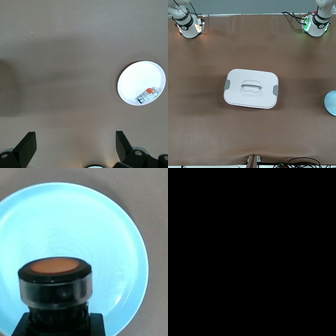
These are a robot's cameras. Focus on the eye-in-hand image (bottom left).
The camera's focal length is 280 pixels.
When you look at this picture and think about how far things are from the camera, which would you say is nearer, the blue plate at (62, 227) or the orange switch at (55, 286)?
orange switch
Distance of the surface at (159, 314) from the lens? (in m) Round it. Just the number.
0.33
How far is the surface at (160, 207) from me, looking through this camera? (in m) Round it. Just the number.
0.30
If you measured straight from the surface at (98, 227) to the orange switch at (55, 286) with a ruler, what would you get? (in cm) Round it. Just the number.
18
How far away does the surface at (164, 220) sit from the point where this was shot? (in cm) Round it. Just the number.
30
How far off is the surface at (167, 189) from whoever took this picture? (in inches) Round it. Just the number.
12
